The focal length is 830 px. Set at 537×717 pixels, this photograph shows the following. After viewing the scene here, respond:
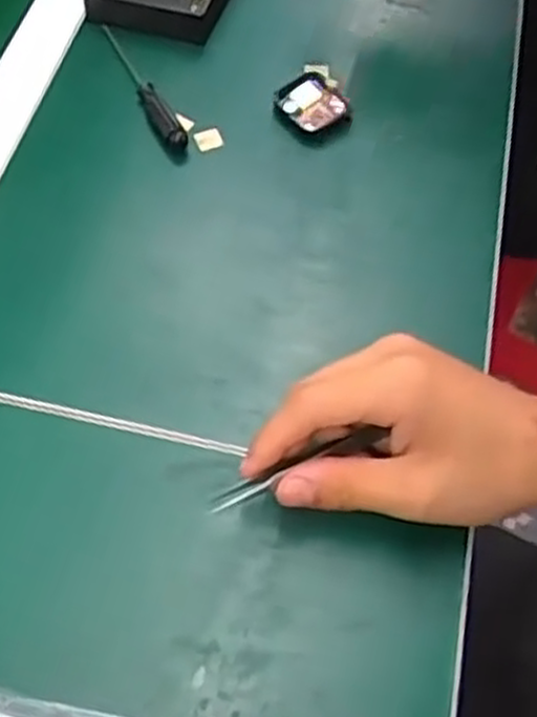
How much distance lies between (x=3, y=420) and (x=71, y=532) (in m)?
0.068

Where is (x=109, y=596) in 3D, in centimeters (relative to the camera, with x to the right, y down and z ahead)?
(-7.2, 10.7, 37.5)

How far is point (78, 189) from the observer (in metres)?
0.527

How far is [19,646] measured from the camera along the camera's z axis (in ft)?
1.185

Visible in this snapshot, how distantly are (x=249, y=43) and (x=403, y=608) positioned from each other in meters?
0.384

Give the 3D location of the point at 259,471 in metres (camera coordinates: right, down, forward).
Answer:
(-0.004, 0.049, 0.361)

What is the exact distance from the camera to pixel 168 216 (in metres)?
0.494

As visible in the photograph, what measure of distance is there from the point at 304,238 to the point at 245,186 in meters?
0.056

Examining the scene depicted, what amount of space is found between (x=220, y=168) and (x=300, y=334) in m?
0.128

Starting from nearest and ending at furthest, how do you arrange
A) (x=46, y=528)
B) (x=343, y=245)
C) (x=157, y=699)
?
(x=157, y=699) → (x=46, y=528) → (x=343, y=245)

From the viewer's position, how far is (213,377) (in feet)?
1.412

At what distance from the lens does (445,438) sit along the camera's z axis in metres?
0.343

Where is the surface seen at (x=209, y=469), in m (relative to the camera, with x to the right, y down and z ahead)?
(-0.029, 0.053, 0.401)

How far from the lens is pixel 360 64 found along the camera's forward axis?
565mm

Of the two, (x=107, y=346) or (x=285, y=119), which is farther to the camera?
(x=285, y=119)

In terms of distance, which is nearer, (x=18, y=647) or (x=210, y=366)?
(x=18, y=647)

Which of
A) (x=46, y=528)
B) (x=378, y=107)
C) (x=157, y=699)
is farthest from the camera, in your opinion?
(x=378, y=107)

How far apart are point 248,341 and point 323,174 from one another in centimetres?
12.3

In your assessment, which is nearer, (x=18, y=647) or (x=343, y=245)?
(x=18, y=647)

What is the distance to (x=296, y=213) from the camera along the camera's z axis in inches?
18.98

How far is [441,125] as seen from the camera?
545mm

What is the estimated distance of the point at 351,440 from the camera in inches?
15.06

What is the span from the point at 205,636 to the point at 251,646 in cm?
2.1
